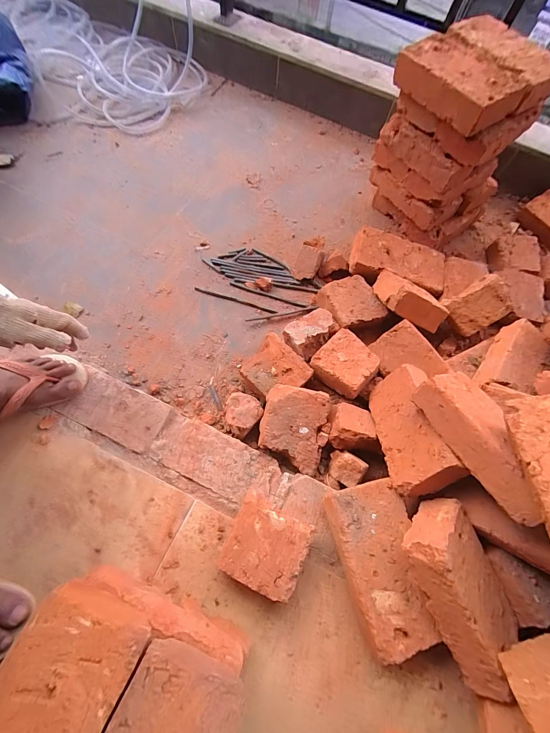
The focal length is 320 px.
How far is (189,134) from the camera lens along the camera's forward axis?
0.80m

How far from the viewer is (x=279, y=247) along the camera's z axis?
0.73 m

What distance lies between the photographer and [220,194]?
0.77m

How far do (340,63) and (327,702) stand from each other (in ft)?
4.06

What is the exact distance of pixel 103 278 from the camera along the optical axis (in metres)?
0.66

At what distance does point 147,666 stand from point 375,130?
114.6cm

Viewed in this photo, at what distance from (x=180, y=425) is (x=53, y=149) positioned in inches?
28.68

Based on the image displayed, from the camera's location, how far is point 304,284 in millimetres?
695

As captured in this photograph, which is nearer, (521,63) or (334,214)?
(521,63)

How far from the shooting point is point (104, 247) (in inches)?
26.82

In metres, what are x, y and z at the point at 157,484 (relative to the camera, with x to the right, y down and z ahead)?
(-0.179, 0.181, 0.483)

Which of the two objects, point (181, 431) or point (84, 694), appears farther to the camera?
point (181, 431)

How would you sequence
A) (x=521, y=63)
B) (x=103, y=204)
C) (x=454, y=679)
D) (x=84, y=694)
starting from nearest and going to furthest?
(x=84, y=694), (x=454, y=679), (x=521, y=63), (x=103, y=204)

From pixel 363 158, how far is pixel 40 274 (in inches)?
32.88

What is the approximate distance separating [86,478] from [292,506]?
0.31 m

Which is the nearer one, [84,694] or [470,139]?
[84,694]

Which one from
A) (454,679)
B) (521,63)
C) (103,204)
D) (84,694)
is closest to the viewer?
(84,694)

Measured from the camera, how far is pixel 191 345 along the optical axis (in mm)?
630

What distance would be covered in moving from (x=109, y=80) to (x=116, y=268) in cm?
52.7

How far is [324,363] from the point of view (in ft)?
1.90

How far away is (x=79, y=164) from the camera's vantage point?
2.402ft

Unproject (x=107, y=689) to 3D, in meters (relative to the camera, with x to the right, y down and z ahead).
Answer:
(-0.145, 0.279, 0.273)

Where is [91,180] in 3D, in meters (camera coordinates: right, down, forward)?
(-0.418, -0.426, 0.722)
